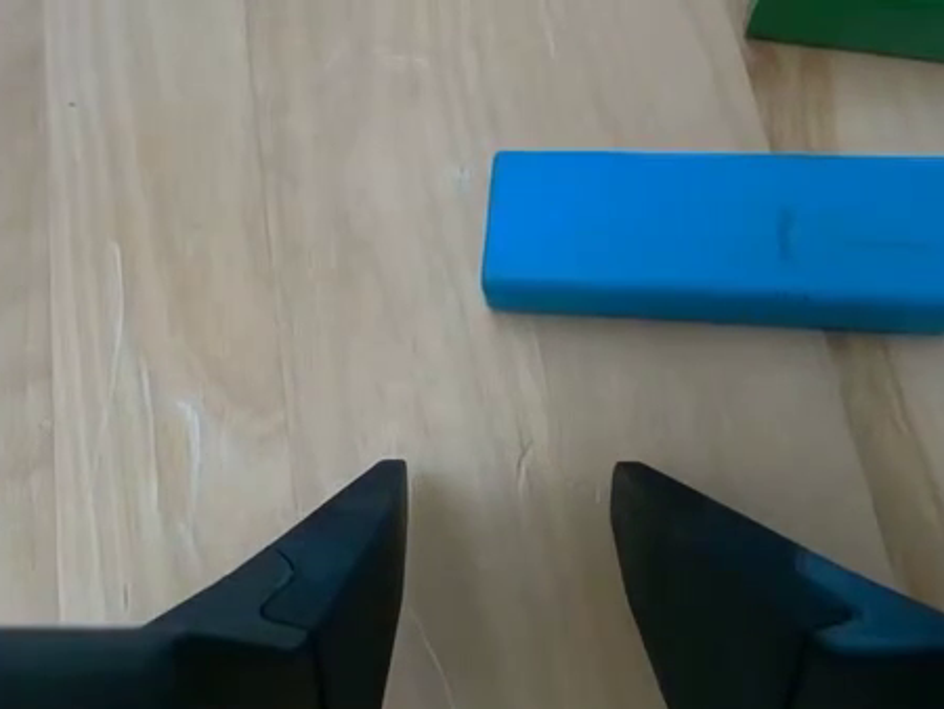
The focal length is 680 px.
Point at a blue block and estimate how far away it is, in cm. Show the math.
Position in the image: (760, 240)
Edges: (742, 321), (745, 155)
Span in pixels = √((745 - 742)² + (321 - 155)²) = 166 px
Actual span ≈ 2.6 cm
Distance = focal length · actual span / span in pixels = 680 · 2.6 / 166 = 10.7 cm
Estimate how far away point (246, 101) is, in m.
0.138
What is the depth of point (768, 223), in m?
0.103
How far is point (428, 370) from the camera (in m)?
0.121
